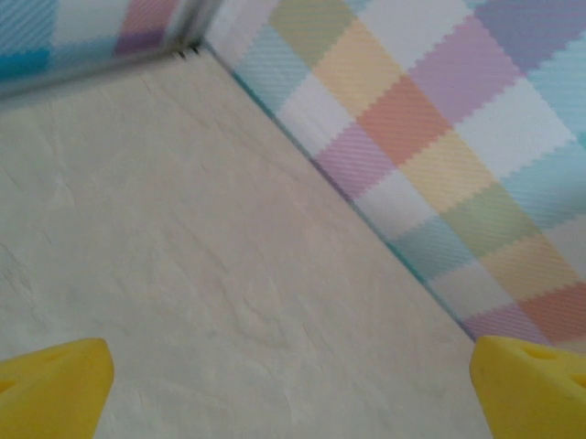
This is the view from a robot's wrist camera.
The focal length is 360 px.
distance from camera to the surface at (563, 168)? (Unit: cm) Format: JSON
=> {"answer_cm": 40.4}
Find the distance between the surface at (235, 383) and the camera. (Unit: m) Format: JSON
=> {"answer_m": 0.304}
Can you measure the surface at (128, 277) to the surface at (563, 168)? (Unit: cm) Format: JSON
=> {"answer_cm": 47.0}
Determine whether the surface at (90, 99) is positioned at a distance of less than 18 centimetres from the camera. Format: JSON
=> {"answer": false}
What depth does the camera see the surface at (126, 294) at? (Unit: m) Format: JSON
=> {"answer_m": 0.286}
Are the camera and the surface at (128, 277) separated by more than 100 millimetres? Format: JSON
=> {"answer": true}
